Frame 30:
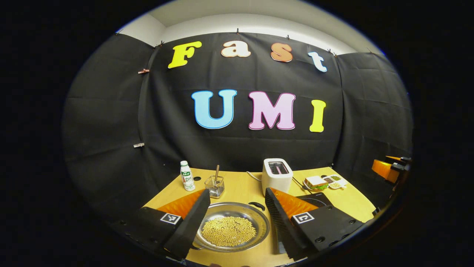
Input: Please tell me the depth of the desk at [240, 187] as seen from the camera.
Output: 61.4 cm
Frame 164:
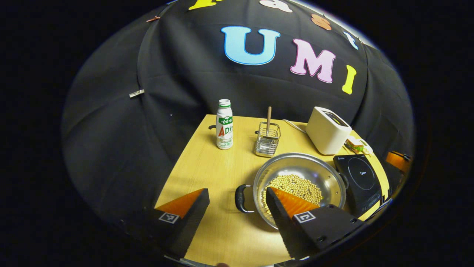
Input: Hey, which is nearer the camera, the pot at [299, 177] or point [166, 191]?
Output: point [166, 191]
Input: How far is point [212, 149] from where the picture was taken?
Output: 42.8 cm
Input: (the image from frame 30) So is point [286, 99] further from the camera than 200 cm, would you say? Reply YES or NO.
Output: NO
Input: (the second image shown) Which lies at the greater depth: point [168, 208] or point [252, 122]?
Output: point [252, 122]
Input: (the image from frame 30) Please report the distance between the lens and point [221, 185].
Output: 55.2 cm
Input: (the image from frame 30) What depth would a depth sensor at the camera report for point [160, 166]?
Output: 85.8 cm
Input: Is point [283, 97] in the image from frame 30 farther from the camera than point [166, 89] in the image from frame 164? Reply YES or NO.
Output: YES
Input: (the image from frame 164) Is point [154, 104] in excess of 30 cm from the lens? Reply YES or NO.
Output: YES
